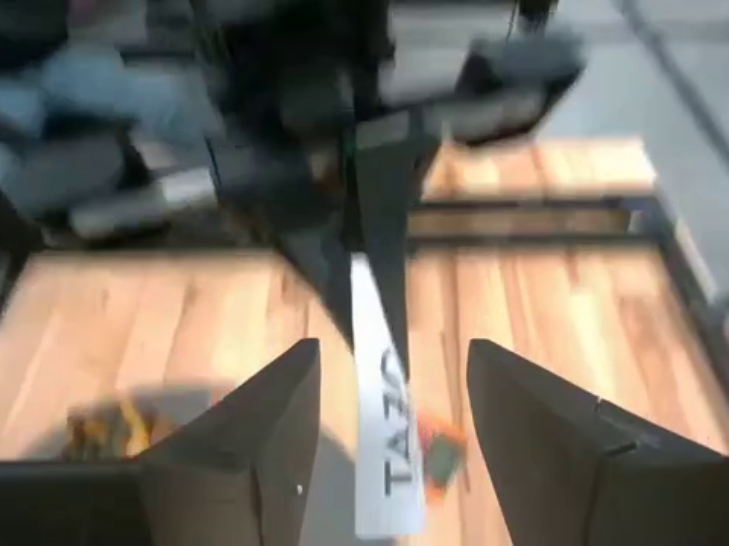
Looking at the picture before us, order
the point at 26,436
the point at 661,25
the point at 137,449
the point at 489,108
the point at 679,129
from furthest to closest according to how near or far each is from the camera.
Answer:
1. the point at 661,25
2. the point at 679,129
3. the point at 26,436
4. the point at 137,449
5. the point at 489,108

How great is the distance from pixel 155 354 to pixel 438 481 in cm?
29.7

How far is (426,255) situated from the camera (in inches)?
21.94

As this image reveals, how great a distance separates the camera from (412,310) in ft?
1.688

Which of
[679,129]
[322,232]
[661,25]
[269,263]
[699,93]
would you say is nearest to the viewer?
[322,232]

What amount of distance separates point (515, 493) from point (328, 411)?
0.381m

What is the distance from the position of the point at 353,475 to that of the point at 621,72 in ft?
8.297

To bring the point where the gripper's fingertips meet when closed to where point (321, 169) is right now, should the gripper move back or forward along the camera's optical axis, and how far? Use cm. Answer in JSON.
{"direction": "forward", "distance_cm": 5.7}

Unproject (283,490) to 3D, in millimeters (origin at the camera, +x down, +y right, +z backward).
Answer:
(31, -12, -69)

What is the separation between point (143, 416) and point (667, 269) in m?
0.541

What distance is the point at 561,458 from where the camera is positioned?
70 mm

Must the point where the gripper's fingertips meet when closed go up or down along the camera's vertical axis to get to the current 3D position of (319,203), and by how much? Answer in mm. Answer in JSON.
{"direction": "up", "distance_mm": 41}

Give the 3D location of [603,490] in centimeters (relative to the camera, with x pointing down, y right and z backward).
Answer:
(2.7, 3.0, -6.1)

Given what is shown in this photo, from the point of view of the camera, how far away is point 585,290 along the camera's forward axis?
0.526m

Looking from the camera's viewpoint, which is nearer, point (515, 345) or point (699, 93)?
point (515, 345)

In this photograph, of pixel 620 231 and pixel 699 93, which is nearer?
pixel 620 231

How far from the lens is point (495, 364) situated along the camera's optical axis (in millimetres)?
91

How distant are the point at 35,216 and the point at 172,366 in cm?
37.3

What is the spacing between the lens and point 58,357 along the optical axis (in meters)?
0.487

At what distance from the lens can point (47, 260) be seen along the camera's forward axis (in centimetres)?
56.3

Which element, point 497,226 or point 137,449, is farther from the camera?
point 497,226

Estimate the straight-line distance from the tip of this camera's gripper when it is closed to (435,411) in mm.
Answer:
361

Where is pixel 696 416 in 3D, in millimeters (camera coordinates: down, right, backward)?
(129, 298, -443)

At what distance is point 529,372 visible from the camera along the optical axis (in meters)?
0.087

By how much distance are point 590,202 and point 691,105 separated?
2.065 meters

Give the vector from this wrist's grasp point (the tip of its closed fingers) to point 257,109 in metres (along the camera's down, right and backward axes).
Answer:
(-0.070, -0.041, -0.042)

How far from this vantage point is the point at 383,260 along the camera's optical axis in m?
0.155
